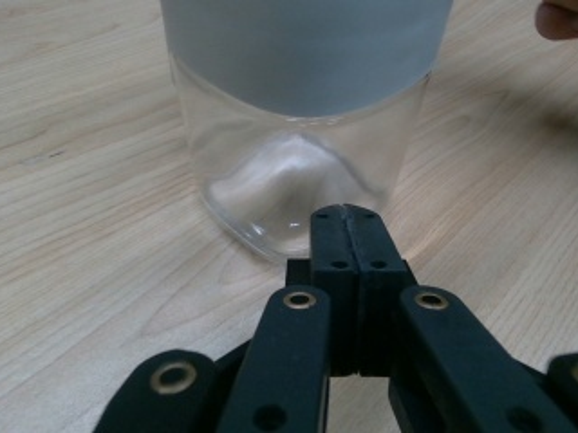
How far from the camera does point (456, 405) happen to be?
0.168 feet

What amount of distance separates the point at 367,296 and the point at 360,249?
13mm

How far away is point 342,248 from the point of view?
0.094 meters

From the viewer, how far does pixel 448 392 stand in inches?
2.10

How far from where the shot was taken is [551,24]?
0.231 meters

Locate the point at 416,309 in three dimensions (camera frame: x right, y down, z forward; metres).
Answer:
(0.023, 0.017, 0.071)

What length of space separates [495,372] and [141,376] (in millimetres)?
51

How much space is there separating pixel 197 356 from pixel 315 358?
0.019 metres

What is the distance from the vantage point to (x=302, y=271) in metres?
0.101

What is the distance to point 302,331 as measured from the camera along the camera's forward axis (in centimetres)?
6.6

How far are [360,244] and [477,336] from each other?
0.122ft

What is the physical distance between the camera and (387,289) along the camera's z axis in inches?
3.25

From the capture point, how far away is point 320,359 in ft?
0.192

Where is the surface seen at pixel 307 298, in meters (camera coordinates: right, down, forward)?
(0.004, 0.016, 0.076)

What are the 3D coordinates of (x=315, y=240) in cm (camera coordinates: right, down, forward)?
(0.7, 0.6, 10.0)

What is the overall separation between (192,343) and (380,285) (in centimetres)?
12.2

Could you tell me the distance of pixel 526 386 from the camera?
0.168 feet
